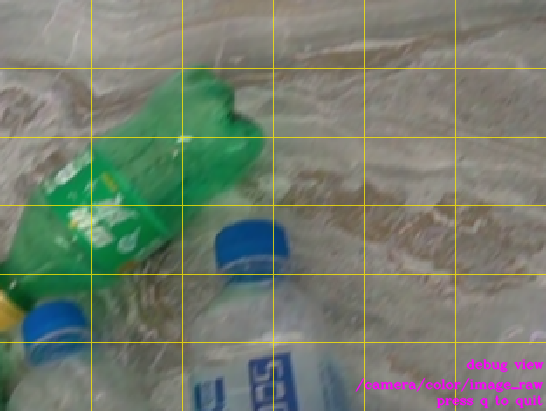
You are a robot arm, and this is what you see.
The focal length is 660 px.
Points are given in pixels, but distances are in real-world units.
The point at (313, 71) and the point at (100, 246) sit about 15.3 cm from each other.
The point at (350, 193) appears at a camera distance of 32.6 cm.
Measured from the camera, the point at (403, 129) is 33.4 cm away.
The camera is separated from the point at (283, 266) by 28.1 cm.
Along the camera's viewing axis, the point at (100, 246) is 29.3 cm out.
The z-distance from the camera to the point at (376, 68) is 35.4 cm.
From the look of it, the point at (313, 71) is 36.4 cm from the camera.
